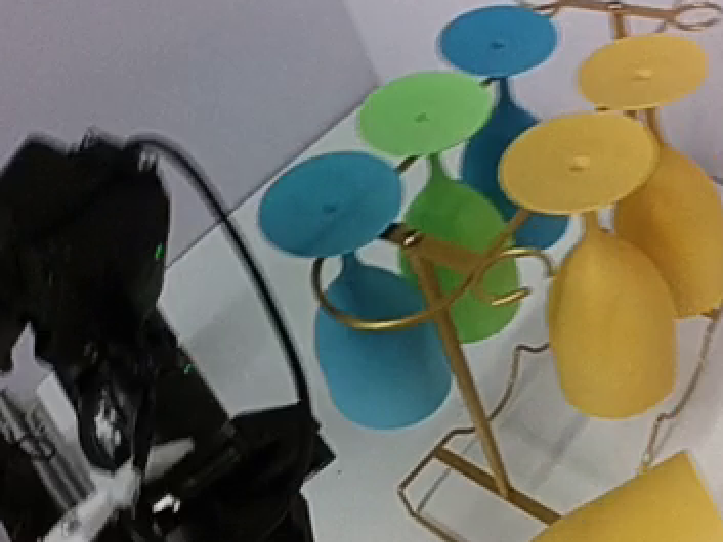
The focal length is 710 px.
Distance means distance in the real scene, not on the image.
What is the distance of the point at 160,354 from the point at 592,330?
22.1 cm

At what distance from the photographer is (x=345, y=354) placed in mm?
407

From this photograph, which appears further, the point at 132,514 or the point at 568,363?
the point at 568,363

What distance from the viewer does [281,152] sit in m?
1.053

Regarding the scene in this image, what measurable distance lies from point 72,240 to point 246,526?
0.117 meters

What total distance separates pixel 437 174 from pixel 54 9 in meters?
0.599

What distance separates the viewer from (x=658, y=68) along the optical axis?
0.345m

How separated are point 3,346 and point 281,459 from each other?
133 millimetres

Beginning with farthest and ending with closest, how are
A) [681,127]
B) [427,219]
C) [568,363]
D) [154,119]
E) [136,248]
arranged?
[154,119] > [681,127] > [427,219] > [568,363] > [136,248]

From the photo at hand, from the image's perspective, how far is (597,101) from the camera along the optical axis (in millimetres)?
347

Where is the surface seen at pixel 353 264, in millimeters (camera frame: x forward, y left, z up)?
(388, 4, 3)

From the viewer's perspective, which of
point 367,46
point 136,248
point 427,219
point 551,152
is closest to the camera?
point 136,248

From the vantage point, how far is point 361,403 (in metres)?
0.430

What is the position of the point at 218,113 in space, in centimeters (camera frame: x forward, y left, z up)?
(95.9, 20.1, 22.1)

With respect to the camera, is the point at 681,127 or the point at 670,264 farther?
the point at 681,127

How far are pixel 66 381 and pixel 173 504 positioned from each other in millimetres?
72

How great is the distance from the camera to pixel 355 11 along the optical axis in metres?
1.037

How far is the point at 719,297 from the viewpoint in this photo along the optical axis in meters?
0.421

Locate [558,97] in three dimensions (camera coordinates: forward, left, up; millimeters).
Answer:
(851, -249, 220)

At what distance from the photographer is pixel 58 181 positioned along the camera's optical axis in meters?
0.227

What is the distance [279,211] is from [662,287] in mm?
214

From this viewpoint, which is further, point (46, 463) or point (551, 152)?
point (46, 463)

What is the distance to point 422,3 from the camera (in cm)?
91.5
